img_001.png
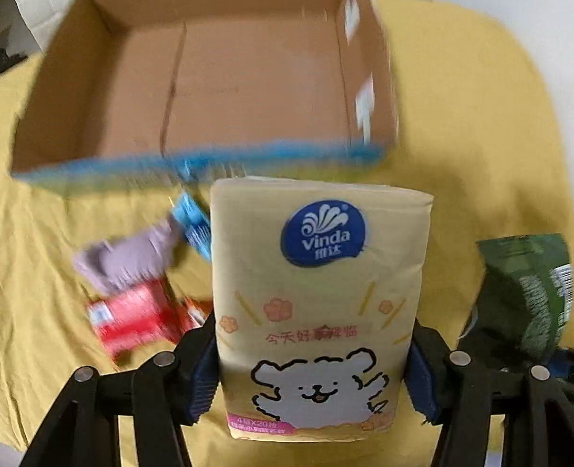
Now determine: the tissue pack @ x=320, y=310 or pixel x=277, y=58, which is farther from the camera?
Pixel x=277, y=58 is the more distant one.
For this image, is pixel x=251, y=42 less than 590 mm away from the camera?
Yes
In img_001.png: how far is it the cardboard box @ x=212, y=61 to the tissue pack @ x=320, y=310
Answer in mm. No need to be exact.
Close to 313 mm.
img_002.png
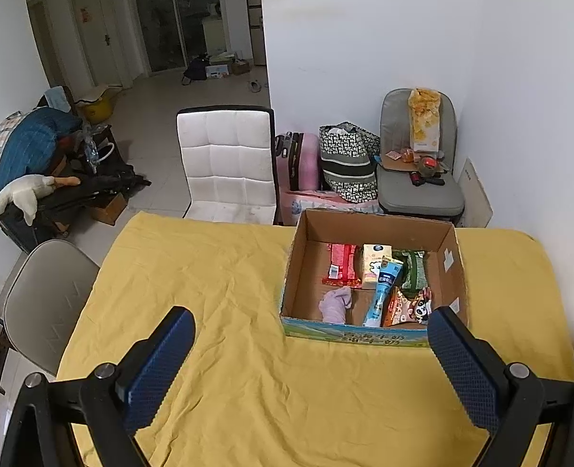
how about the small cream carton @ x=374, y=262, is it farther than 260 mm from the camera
Yes
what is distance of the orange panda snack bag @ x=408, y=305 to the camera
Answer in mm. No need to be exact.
Somewhere near 506 mm.
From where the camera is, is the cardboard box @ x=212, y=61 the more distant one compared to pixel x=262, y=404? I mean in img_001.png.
Yes
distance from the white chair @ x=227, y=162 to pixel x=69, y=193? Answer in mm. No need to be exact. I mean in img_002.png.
roughly 1262 mm
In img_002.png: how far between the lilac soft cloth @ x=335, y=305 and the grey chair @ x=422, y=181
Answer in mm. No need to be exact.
About 937 mm.
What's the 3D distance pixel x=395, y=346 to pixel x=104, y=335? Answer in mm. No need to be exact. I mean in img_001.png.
They're about 258 mm apart.
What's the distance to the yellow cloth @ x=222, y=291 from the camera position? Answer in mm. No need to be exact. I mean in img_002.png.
Roughly 618 mm.
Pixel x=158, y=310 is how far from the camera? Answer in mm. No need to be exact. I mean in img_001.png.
About 232 mm from the camera.
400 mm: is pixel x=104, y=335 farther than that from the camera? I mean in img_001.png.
No
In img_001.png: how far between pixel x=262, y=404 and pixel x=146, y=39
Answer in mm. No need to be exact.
402 mm
